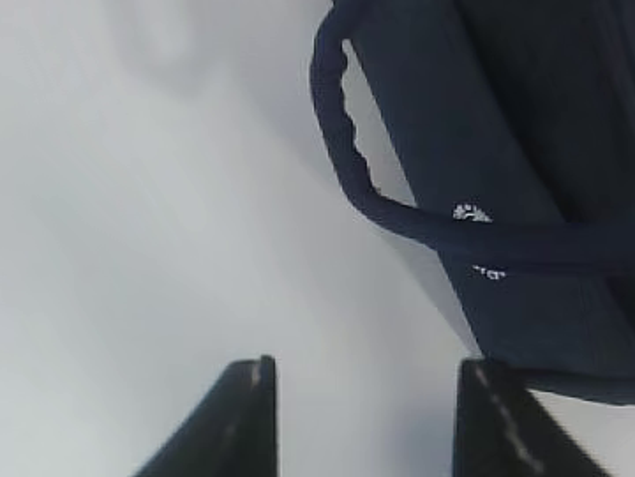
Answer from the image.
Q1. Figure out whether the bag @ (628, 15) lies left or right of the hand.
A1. right

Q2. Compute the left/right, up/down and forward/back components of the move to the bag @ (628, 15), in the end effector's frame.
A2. 5.9 cm to the right, 4.0 cm up and 9.5 cm forward

